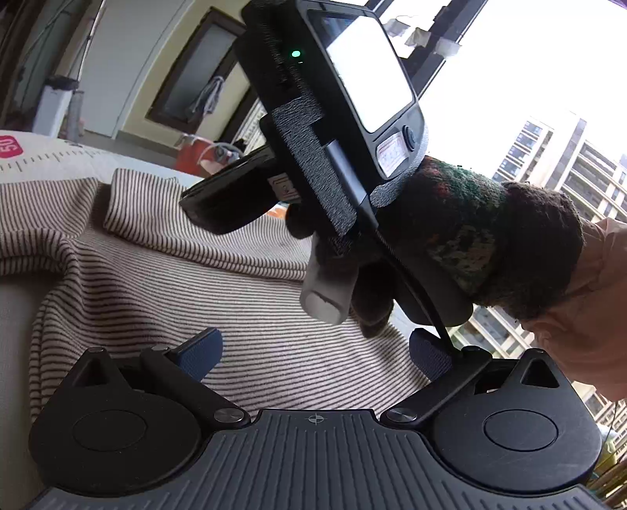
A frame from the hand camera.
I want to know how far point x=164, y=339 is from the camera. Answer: 16.2 centimetres
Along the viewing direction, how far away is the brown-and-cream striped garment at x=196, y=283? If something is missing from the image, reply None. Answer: 23.0 centimetres
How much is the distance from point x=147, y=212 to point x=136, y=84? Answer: 198.8 centimetres
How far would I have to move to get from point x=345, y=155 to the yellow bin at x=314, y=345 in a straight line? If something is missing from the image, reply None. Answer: None
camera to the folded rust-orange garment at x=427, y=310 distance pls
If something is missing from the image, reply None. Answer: None
